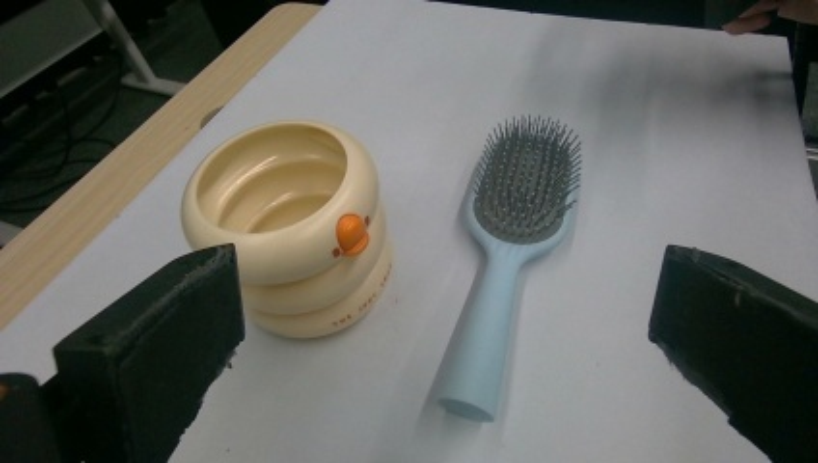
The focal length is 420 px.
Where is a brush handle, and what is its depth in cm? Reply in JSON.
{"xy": [473, 375], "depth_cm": 21.6}
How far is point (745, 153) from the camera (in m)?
0.331
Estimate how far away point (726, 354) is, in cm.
7.0
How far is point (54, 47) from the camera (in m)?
1.388
